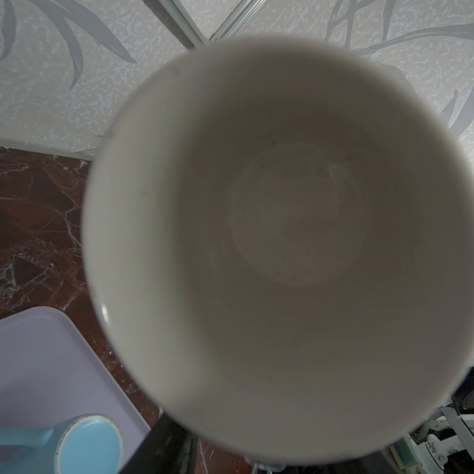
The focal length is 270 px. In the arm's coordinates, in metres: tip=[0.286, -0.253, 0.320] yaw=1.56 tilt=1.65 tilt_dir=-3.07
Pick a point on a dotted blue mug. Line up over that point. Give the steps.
Dotted blue mug: pixel (74, 451)
Going straight down, the gripper lands: below the image
Gap right in the image ≈ 0.004 m
Gap up in the image ≈ 0.079 m
Image right, in the arm's axes = (cos(yaw), sin(yaw)) = (cos(1.56), sin(1.56)) = (0.011, 1.000)
Image up, in the arm's axes = (-sin(yaw), cos(yaw)) = (-1.000, 0.011)
Move = gap right · image right + gap up · image up = 0.004 · (0.011, 1.000) + 0.079 · (-1.000, 0.011) = (-0.079, 0.005) m
Target = tip + move = (0.286, -0.253) + (-0.079, 0.005) = (0.207, -0.248) m
Length of the move = √((-0.079)² + 0.005²) = 0.079 m
Already lined up (within 0.02 m)? 0.079 ≥ 0.02, so no
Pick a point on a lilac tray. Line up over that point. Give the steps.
Lilac tray: pixel (42, 381)
Going straight down, the gripper lands: below the image
Gap right in the image ≈ -0.046 m
Gap up in the image ≈ 0.178 m
Image right, in the arm's axes = (cos(yaw), sin(yaw)) = (cos(1.56), sin(1.56)) = (0.011, 1.000)
Image up, in the arm's axes = (-sin(yaw), cos(yaw)) = (-1.000, 0.011)
Move = gap right · image right + gap up · image up = -0.046 · (0.011, 1.000) + 0.178 · (-1.000, 0.011) = (-0.179, -0.044) m
Target = tip + move = (0.286, -0.253) + (-0.179, -0.044) = (0.107, -0.297) m
Length of the move = √((-0.179)² + (-0.044)²) = 0.184 m
Already lined up (within 0.02 m)? 0.184 ≥ 0.02, so no
